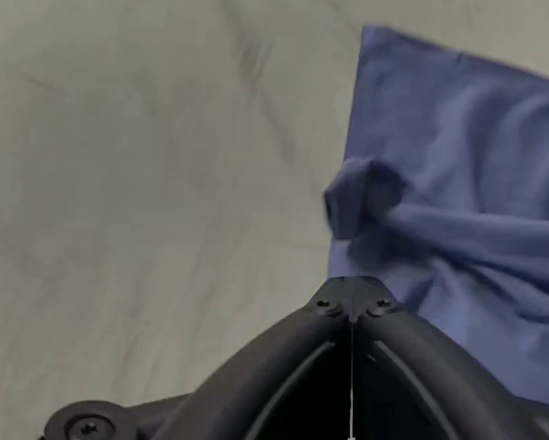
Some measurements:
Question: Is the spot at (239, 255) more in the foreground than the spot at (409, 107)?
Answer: yep

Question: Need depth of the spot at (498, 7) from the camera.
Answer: about 36.0cm

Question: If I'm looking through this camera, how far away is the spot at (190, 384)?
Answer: about 18.5cm

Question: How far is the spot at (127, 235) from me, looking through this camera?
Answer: about 22.2cm

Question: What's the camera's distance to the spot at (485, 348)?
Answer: about 17.8cm

